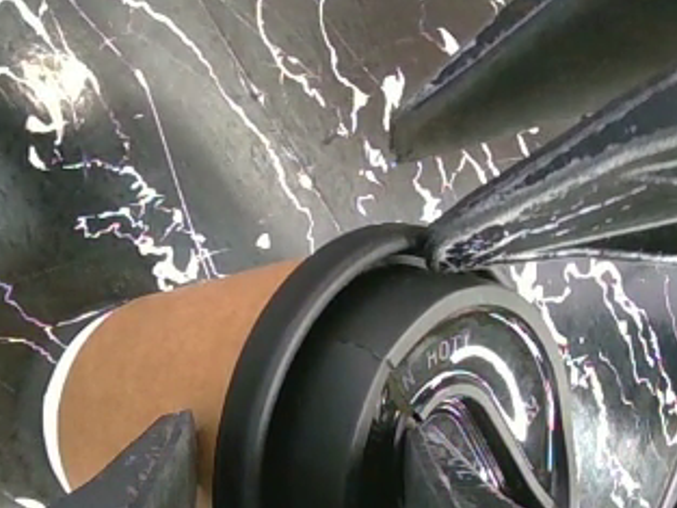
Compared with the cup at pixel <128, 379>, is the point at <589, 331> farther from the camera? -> yes
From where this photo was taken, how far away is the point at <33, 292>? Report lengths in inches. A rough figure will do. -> 8 inches
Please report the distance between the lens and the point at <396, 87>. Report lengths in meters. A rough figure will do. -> 0.31 meters
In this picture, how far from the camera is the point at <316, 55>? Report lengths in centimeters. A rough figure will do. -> 28 centimeters
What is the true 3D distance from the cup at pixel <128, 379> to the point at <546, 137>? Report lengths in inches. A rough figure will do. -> 10 inches
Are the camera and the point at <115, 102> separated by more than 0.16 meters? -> yes
